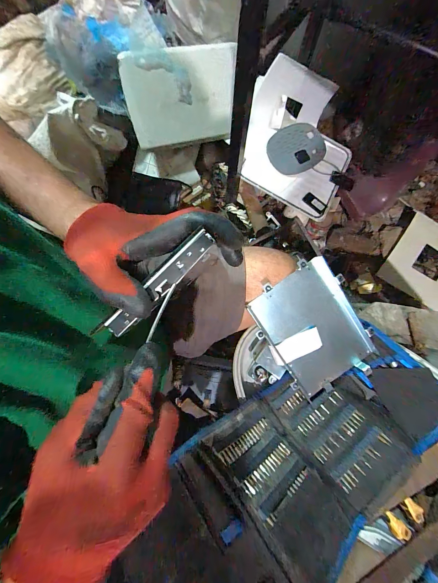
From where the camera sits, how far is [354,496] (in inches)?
14.18

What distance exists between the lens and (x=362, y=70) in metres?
0.689

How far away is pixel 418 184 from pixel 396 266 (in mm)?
396

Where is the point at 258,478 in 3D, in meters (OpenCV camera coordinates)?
(0.053, 0.250, 0.344)

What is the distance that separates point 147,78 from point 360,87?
616mm

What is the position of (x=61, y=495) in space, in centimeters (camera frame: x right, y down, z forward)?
(-9.3, 12.1, 15.2)

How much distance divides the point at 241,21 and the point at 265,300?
18.72 inches

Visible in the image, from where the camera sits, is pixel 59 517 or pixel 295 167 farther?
pixel 295 167

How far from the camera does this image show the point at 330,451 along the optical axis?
398 millimetres

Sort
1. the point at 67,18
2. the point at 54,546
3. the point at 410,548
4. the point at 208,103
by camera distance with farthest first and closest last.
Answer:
the point at 208,103 > the point at 67,18 > the point at 410,548 > the point at 54,546

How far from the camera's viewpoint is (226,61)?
27.15 inches

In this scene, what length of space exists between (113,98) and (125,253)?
0.660m

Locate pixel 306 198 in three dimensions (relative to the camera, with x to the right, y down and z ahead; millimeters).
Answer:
(272, -289, 794)

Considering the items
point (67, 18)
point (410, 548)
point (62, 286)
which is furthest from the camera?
point (67, 18)

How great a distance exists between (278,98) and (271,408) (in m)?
0.834

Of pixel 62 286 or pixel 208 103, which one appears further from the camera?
pixel 208 103

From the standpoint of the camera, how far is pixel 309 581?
28.0 centimetres

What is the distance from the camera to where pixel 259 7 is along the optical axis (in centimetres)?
40.7

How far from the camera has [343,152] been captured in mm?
863

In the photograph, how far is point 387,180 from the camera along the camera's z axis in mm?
798

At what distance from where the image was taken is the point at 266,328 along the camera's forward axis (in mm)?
408

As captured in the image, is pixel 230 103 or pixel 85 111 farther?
pixel 230 103

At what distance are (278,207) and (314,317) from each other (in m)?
0.583
